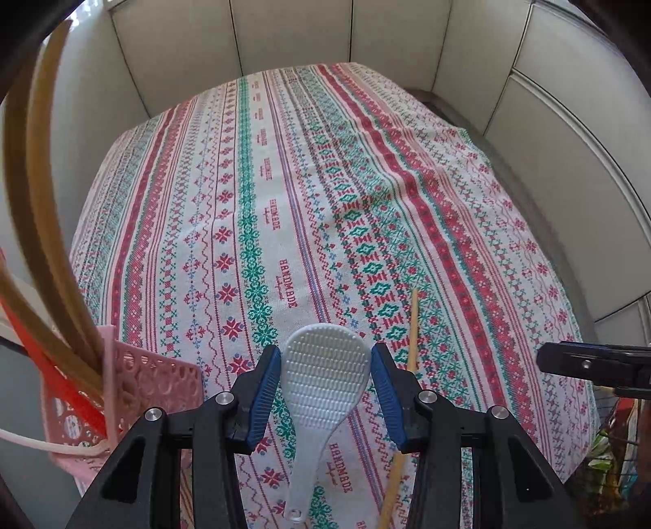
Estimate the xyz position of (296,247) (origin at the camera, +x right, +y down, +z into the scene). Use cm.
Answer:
(-2.5, -3.1, 20.3)

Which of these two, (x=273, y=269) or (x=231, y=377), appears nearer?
(x=231, y=377)

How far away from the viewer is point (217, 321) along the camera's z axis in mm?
178

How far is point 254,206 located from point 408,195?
0.149 metres

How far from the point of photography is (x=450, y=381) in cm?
16.2

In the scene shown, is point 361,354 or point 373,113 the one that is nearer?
point 361,354

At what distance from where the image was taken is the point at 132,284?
0.188 meters

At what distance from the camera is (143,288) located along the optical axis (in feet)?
0.614

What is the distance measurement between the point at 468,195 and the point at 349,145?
5.89 inches

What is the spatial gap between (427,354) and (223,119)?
15.97 inches

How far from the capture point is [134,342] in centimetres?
16.7

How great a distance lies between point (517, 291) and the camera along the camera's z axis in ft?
0.620

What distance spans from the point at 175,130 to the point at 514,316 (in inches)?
20.34

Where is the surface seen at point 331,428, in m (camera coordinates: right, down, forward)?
(0.002, 0.066, 0.103)

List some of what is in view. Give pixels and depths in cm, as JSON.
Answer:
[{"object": "patterned tablecloth", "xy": [260, 195], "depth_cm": 23.1}, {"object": "white rice paddle", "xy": [325, 379], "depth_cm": 10.6}, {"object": "single wooden chopstick", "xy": [411, 338], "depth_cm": 17.2}, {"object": "pink perforated basket", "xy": [154, 379], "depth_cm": 9.8}]

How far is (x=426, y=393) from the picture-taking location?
7.7cm

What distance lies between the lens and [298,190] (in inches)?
9.13

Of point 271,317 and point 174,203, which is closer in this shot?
point 271,317
